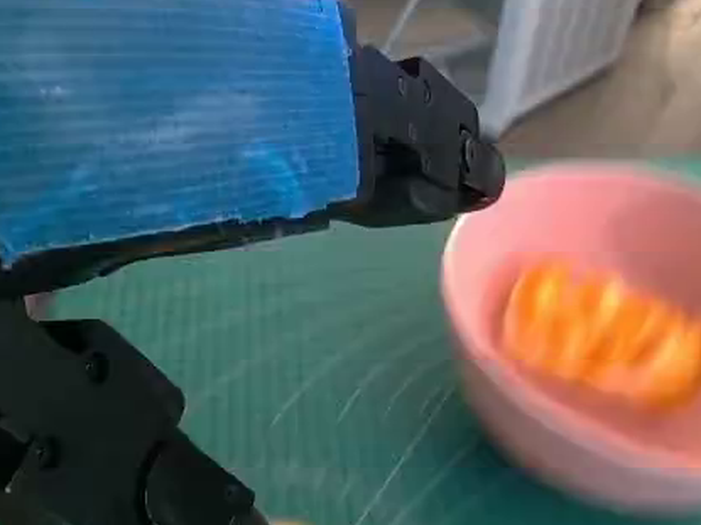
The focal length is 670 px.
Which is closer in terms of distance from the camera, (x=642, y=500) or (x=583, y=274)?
(x=642, y=500)

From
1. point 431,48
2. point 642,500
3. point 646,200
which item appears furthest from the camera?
point 431,48

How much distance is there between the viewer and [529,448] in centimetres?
28.5

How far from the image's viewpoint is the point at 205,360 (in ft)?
1.258

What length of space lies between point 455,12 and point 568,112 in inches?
18.87

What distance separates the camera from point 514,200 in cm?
35.9

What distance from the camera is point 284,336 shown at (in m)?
0.399

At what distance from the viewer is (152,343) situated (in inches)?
15.35

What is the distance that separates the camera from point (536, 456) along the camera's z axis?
0.289m

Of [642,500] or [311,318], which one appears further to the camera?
[311,318]

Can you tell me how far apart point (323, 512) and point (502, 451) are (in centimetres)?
9.8

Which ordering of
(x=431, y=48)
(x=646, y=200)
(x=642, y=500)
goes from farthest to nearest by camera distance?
1. (x=431, y=48)
2. (x=646, y=200)
3. (x=642, y=500)

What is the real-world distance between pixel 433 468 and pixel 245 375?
118 millimetres

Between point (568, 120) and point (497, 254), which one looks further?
point (568, 120)

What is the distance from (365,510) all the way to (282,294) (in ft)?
0.509

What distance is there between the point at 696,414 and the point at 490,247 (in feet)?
0.464

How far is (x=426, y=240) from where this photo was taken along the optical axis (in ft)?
1.545

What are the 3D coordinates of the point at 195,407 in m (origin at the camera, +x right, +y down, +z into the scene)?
(-0.085, 0.080, 0.359)

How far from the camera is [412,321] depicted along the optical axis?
0.413 m

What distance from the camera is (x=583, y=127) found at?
5.773ft

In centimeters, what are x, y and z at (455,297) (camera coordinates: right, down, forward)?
(4.9, 1.7, 31.2)

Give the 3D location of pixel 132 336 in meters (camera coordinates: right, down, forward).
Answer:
(-0.129, 0.044, 0.393)

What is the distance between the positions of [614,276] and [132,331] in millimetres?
289
